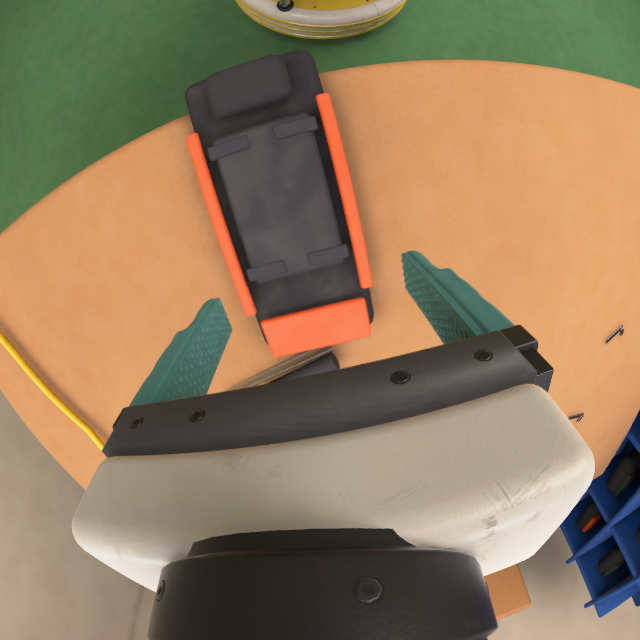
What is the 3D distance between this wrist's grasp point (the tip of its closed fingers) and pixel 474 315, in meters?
0.10

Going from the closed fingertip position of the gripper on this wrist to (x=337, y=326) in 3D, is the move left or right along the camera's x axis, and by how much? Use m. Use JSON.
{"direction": "right", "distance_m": 0.026}

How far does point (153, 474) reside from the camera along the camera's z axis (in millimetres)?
56

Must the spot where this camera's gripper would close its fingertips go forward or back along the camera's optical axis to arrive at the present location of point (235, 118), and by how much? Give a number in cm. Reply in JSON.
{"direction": "forward", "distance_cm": 9.2}

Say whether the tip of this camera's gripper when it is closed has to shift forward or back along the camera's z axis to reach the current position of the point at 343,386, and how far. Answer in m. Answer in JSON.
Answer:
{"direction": "back", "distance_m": 0.114}

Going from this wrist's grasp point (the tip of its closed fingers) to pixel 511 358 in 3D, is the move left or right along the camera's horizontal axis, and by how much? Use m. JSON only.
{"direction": "right", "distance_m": 0.048}

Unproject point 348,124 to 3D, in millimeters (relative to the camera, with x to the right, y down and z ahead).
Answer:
(32, -222, 310)

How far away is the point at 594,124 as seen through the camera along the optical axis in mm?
282

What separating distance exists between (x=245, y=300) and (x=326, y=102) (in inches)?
9.23

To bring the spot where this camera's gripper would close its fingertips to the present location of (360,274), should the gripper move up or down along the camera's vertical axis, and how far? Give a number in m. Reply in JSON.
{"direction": "up", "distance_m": 0.035}

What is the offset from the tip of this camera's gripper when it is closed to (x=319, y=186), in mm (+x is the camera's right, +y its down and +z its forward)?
(4, -119, 115)

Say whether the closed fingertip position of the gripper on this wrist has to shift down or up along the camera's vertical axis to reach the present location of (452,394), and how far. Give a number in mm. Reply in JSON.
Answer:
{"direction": "down", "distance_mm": 31}

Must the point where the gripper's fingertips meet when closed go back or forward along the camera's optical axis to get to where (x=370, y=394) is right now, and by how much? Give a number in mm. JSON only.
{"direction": "back", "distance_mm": 119}

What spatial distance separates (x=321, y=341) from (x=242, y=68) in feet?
1.07

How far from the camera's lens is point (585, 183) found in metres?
0.33

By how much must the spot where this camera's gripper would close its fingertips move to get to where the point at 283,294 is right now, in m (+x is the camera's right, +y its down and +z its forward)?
(-0.039, -0.014, 0.190)

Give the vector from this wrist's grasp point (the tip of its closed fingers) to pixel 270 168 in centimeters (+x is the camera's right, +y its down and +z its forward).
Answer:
(-4.6, -13.6, 10.4)

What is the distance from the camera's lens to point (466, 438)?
48 millimetres

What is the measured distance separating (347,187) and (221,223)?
13.8 centimetres

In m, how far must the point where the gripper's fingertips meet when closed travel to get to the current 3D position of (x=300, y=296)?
0.19
